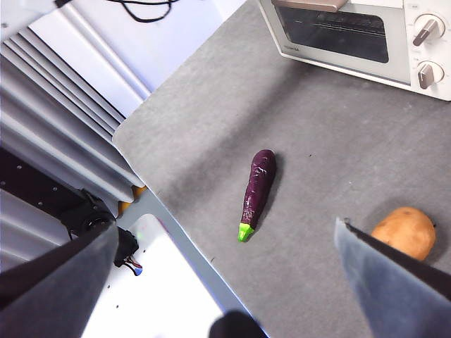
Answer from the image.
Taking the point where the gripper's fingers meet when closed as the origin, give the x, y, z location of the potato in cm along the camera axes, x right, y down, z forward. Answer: (20.6, 4.8, 24.0)
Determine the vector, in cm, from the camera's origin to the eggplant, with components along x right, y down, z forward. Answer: (5.4, 1.4, 54.4)
